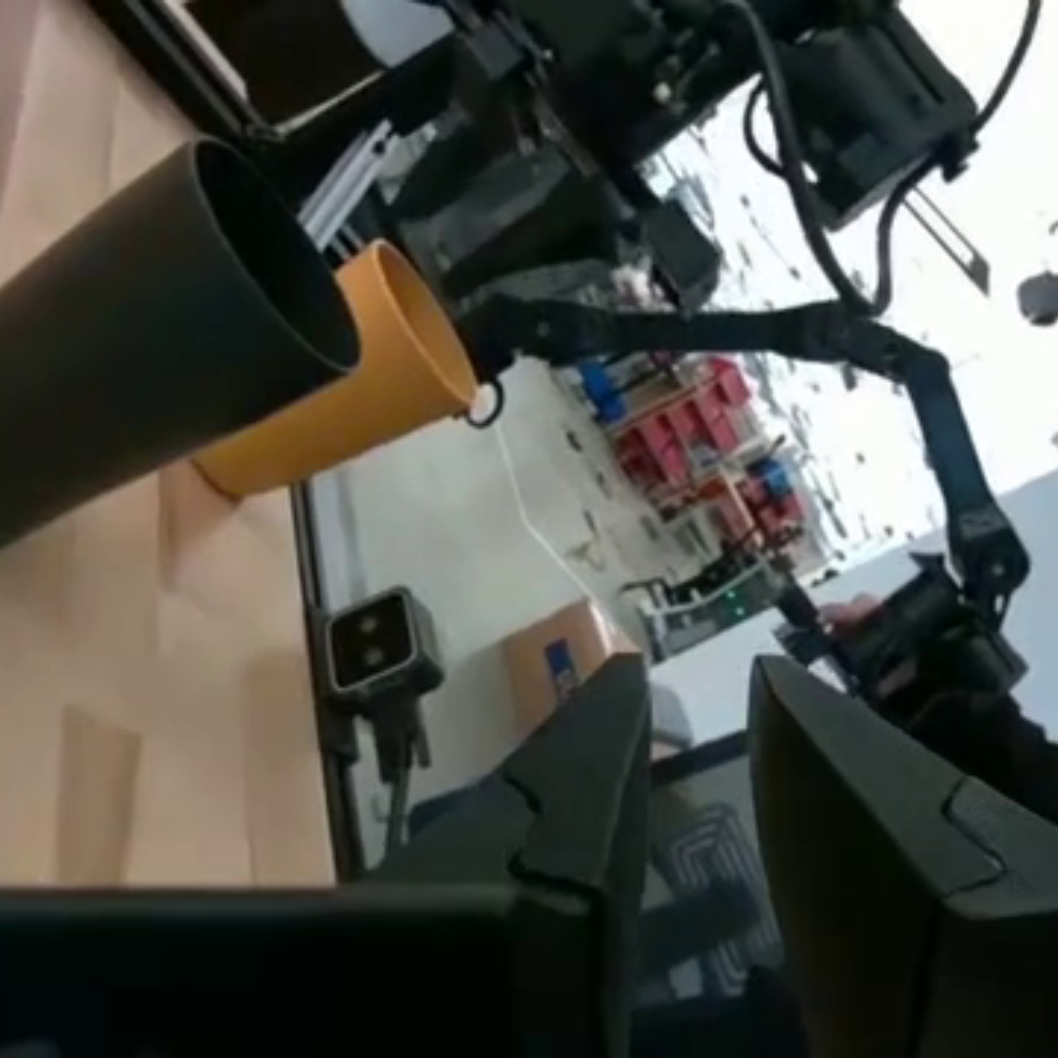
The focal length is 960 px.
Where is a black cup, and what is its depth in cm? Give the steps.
Location: (95, 351)
Opposite edges: (24, 272), (160, 463)
Span in the image = √((160 - 24)² + (463 - 272)²) = 234 px
True span ≈ 6.4 cm
Distance from the camera = focal length · true span / span in the image = 960 · 6.4 / 234 = 26.3 cm
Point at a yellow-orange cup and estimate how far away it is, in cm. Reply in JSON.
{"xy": [377, 395], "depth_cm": 42.3}
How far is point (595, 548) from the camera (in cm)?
498.1
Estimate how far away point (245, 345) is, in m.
0.258
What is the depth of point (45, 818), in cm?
27.3
